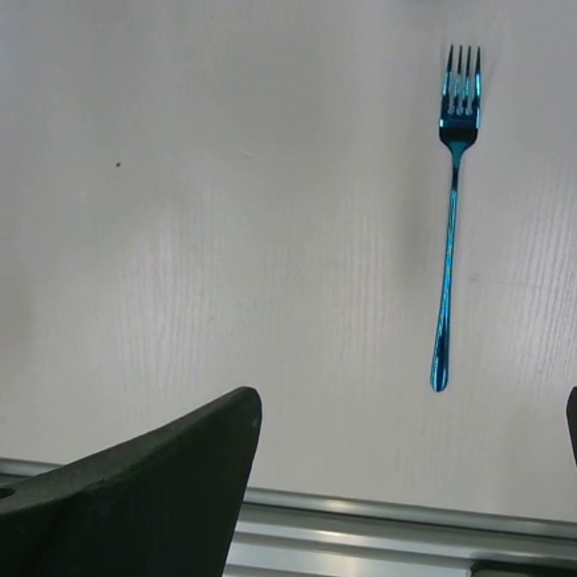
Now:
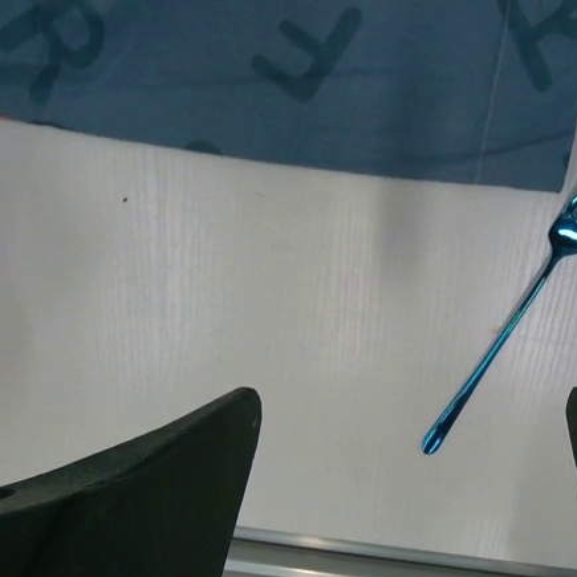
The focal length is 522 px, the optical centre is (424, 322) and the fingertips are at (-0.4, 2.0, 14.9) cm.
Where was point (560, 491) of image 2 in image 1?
[550, 440]
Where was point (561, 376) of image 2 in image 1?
[541, 321]
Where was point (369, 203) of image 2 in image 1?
[339, 152]
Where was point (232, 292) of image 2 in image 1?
[220, 248]
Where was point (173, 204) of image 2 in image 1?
[162, 164]
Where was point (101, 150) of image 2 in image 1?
[93, 114]
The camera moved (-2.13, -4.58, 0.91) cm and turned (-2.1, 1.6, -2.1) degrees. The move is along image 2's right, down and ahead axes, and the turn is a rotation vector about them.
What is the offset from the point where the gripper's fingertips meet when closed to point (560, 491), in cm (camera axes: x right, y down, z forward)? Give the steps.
Same point in image 1: (550, 440)
Lens distortion: small
With the camera's turn undone = (550, 440) rotated by (2.1, -1.6, 2.1) degrees = (530, 424)
Shift in y = 424 - 491 = -67 px
Pixels from centre = 424 - 322 = 102 px
Depth = (focal length * move down - pixels from centre * move ahead) / shift = (522 * (-4.58) - 102 * 0.91) / (-67) = (-2390.76 - 92.82) / (-67) = -2483.58 / (-67) = 37.1 cm
Right of the camera = (x - centre x) * depth / focal length = (560 - 424) * 37.1 / 522 = 9.7 cm
Down from the camera = (y - centre y) * depth / focal length = (491 - 322) * 37.1 / 522 = 12.0 cm
From the fingertips = (right, down, depth) - fingertips = (9.7, 12.0, 37.1) - (-0.4, 2.0, 14.9) = (10.1, 10.0, 22.2) cm
Would the fingertips close on that exact spot? no
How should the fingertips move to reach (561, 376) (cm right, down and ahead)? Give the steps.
Same point in image 1: (541, 321)
Lens distortion: small
With the camera's turn undone = (541, 321) rotated by (2.1, -1.6, 2.1) degrees = (526, 306)
Shift in y = 306 - 376 = -70 px
Pixels from centre = 306 - 322 = -16 px
Depth = (focal length * move down - pixels from centre * move ahead) / shift = (522 * (-4.58) - (-16) * 0.91) / (-70) = (-2390.76 - (-14.56)) / (-70) = -2376.2 / (-70) = 33.9 cm
Right of the camera = (x - centre x) * depth / focal length = (561 - 424) * 33.9 / 522 = 8.9 cm
Down from the camera = (y - centre y) * depth / focal length = (376 - 322) * 33.9 / 522 = 3.5 cm
From the fingertips = (right, down, depth) - fingertips = (8.9, 3.5, 33.9) - (-0.4, 2.0, 14.9) = (9.3, 1.5, 19.0) cm
Would the fingertips close on that exact spot? no
